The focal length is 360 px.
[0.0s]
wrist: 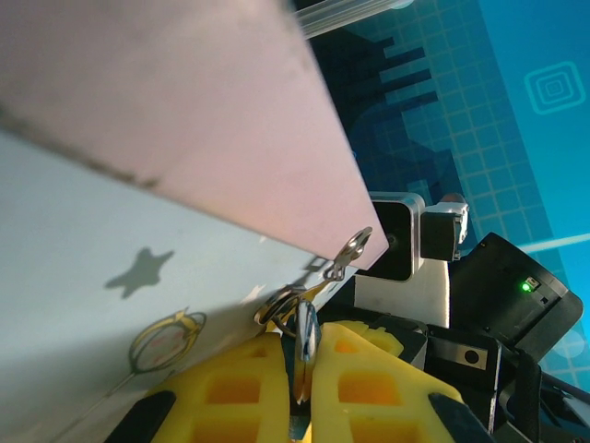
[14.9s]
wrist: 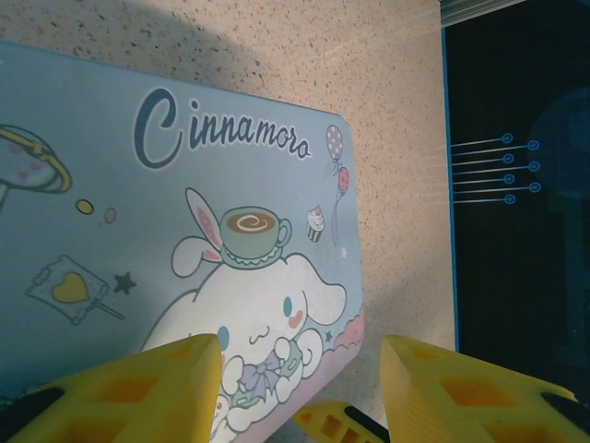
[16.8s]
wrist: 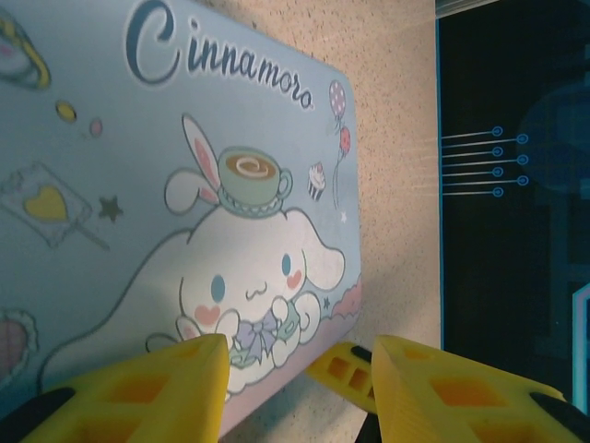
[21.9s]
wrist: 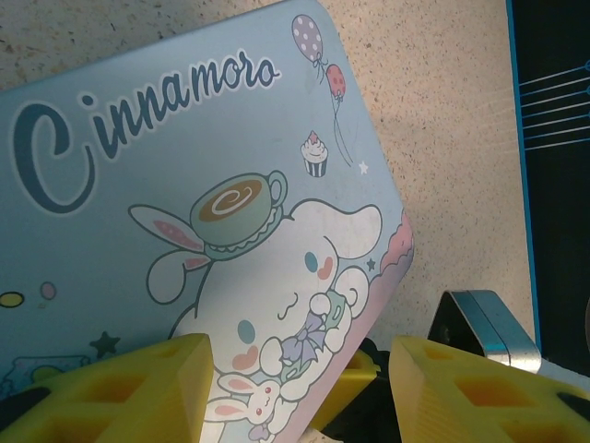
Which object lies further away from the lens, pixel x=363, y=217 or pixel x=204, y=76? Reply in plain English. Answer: It would be pixel x=363, y=217.
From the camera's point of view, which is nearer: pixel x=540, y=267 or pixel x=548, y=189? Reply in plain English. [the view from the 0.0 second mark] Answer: Closer: pixel x=540, y=267
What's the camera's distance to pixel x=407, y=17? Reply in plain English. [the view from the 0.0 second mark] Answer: Close to 656 millimeters.
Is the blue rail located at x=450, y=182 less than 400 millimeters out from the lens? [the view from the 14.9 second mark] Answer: nope
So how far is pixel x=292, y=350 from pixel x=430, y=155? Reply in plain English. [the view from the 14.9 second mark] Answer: It's about 496 millimeters.
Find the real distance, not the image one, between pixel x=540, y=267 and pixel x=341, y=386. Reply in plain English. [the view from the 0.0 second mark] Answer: About 195 millimeters, straight-line.
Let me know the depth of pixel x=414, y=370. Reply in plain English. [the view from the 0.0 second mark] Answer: The depth is 70 millimeters.
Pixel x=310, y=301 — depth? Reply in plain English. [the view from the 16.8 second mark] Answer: I'd say 150 millimeters.
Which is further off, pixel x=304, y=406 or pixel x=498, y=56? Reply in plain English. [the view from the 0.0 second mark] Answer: The more distant is pixel x=498, y=56.
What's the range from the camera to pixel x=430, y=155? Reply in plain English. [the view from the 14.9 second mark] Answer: 566 millimeters, roughly.
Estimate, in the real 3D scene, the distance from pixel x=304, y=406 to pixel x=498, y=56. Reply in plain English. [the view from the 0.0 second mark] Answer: Straight line: 715 millimeters.
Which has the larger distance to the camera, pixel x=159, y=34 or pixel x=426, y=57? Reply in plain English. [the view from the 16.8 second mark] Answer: That's pixel x=426, y=57.
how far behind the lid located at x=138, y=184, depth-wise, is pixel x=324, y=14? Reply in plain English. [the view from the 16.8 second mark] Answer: About 222 millimeters further away.
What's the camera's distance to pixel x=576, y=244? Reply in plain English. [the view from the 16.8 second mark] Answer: 593 millimeters, roughly.
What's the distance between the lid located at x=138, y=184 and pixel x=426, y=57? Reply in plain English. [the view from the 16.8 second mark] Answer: Approximately 616 millimeters.
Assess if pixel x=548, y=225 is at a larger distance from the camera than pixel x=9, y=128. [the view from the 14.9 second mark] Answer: yep
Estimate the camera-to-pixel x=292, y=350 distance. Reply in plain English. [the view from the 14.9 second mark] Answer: It's about 148 millimeters away.
